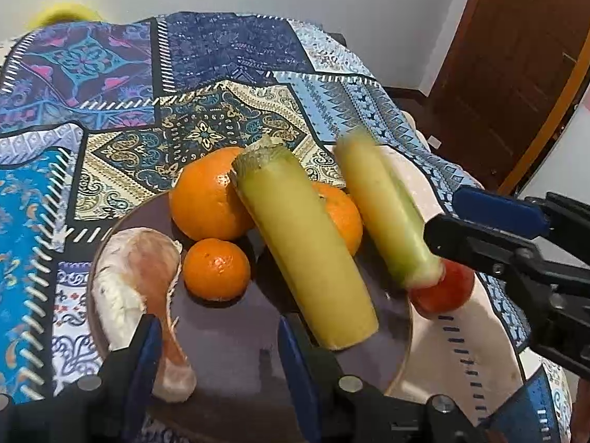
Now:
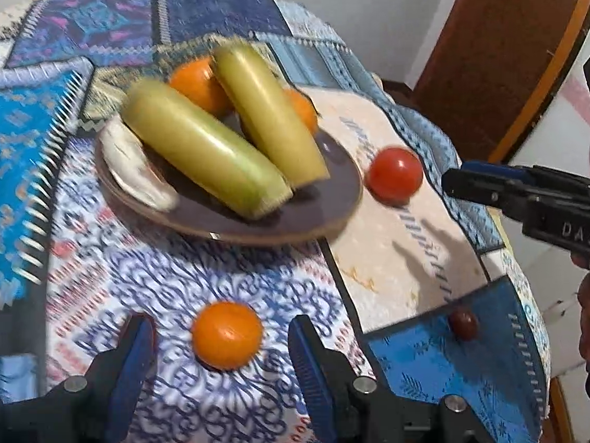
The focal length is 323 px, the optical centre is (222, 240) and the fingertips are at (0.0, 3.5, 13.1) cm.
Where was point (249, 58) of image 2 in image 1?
[283, 167]
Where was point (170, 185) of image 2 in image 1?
[183, 363]
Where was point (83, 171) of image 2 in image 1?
[78, 317]
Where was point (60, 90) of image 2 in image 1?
[44, 177]
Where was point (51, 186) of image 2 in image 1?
[41, 347]
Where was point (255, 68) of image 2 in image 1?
[296, 184]
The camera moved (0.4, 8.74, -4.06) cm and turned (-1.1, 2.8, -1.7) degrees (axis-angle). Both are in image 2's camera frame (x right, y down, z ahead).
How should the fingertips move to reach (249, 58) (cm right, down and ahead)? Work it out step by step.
Same point in image 1: (283, 167)
Lens distortion: too large to triangulate
Estimated depth ~ 19.0 cm
Right of the camera ~ 1.8 cm
Down from the camera ~ -12.2 cm
From the fingertips = (right, down, depth) - fingertips = (1.8, -12.2, 19.0) - (0.0, 3.5, 13.1) = (1.8, -15.7, 5.9) cm
Between the fingers? no
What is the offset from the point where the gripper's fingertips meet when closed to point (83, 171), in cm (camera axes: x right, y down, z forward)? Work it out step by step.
Same point in image 1: (78, 317)
Lens distortion: too large to triangulate
Estimated depth ~ 20.8 cm
Right of the camera ~ -9.7 cm
Down from the camera ~ -4.8 cm
From the fingertips = (right, down, depth) - fingertips = (-9.7, -4.8, 20.8) - (0.0, 3.5, 13.1) = (-9.7, -8.3, 7.7) cm
Between the fingers? no
